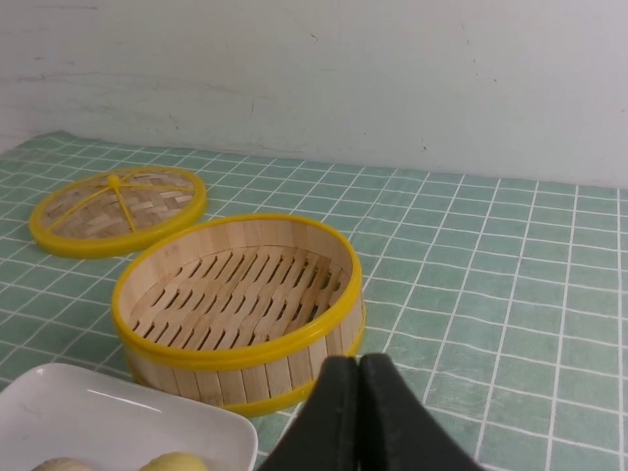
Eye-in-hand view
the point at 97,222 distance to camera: 26.6 in.
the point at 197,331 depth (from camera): 18.5 in.
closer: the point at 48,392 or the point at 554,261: The point at 48,392.
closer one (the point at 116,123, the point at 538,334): The point at 538,334.
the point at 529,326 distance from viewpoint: 20.5 in.
